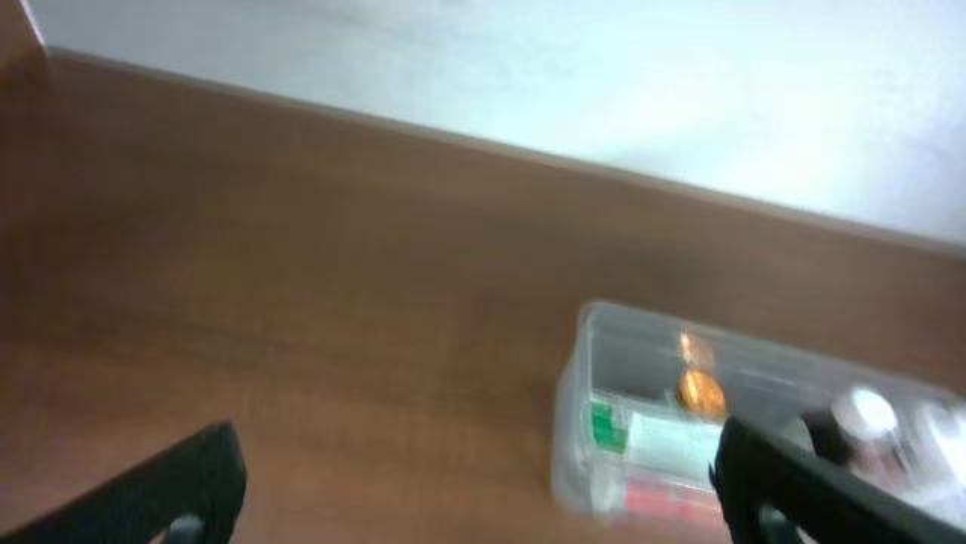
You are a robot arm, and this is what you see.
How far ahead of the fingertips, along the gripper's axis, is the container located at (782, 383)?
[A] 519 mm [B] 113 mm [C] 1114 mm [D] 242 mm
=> [D] 242 mm
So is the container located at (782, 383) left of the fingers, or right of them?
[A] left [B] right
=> [B] right
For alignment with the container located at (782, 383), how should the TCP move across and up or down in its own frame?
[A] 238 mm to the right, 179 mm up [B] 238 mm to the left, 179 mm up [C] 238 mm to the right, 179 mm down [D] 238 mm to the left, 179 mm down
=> [C] 238 mm to the right, 179 mm down
